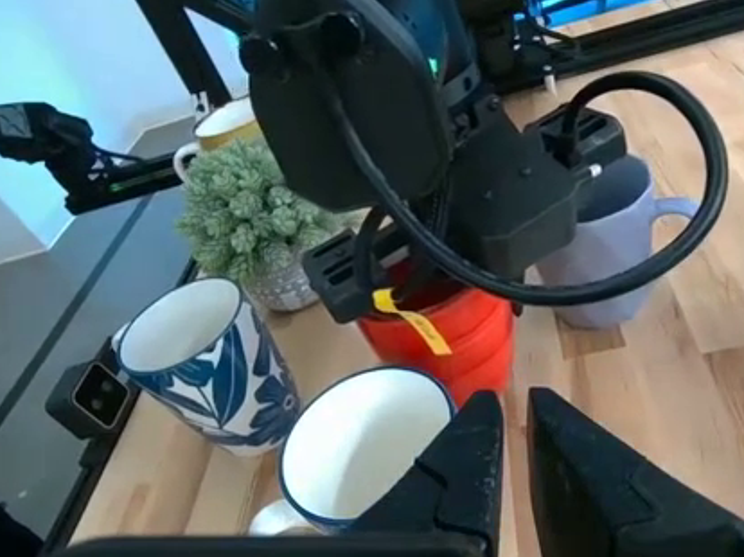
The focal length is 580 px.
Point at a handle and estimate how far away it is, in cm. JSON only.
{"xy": [277, 520], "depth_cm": 25.8}
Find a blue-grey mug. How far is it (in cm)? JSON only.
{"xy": [209, 374], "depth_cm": 35.0}
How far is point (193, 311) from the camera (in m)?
0.394
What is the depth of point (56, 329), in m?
2.351
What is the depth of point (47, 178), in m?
2.965
